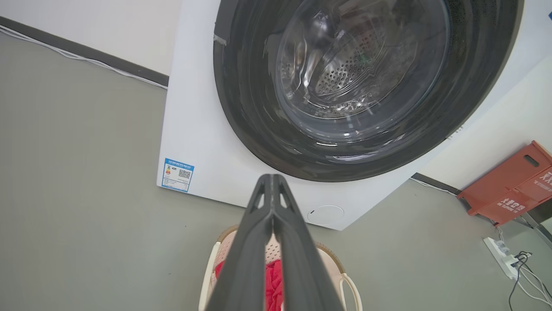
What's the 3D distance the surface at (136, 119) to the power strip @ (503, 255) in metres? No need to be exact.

1.60 metres.

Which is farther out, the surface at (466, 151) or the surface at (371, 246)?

The surface at (466, 151).

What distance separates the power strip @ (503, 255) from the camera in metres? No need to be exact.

0.88 metres.

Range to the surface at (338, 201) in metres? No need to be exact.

0.57 metres.

